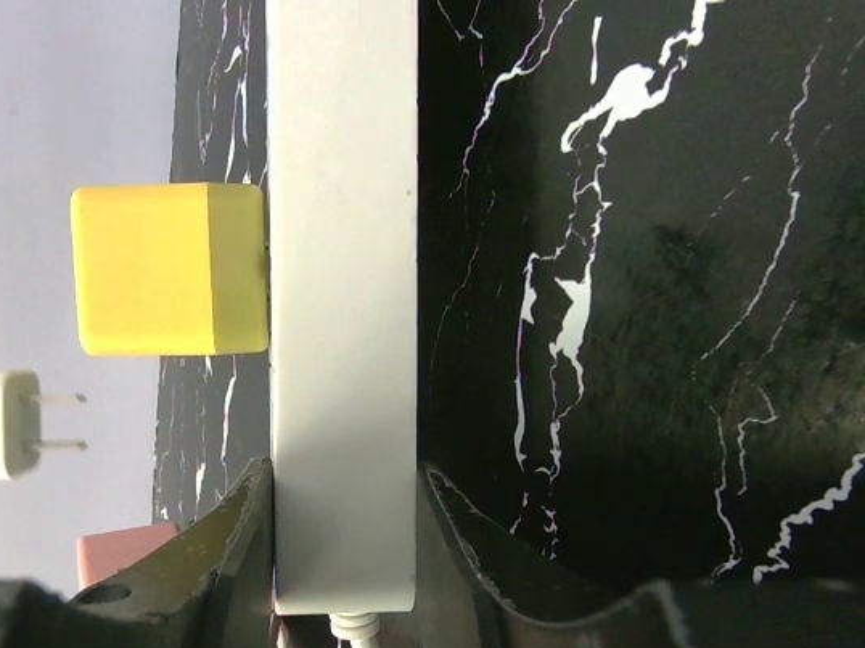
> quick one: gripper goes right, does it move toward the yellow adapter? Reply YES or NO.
NO.
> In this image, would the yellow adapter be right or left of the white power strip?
Left.
